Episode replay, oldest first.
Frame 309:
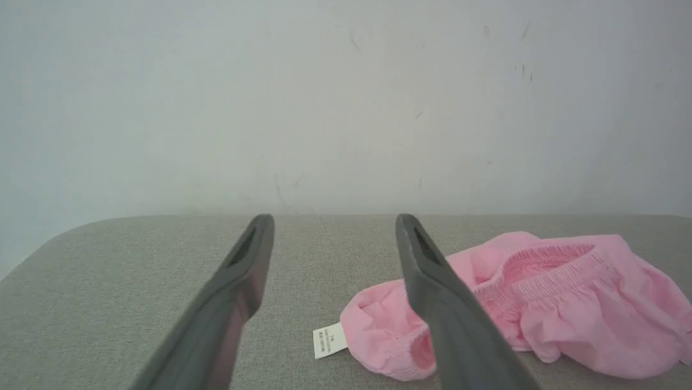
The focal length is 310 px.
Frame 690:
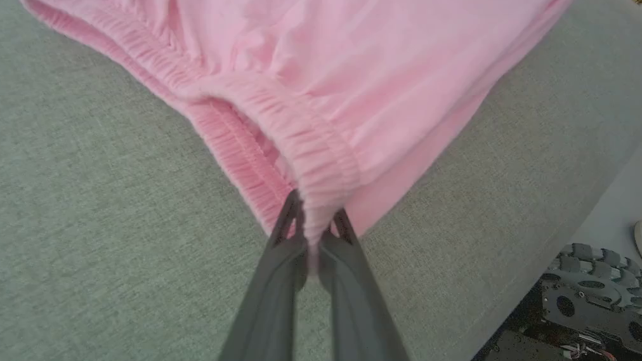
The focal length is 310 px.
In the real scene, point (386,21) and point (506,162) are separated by 12.4 cm, point to point.
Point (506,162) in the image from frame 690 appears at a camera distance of 20.9 cm.
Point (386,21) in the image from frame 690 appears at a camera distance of 18.6 cm.
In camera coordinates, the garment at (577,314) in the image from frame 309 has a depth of 22.0 cm.
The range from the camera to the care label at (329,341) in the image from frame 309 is 26.0 cm.
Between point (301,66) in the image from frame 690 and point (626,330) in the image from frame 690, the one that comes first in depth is point (301,66) in the image from frame 690.
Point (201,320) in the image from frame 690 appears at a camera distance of 13.1 cm.
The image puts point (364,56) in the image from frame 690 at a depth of 16.9 cm.
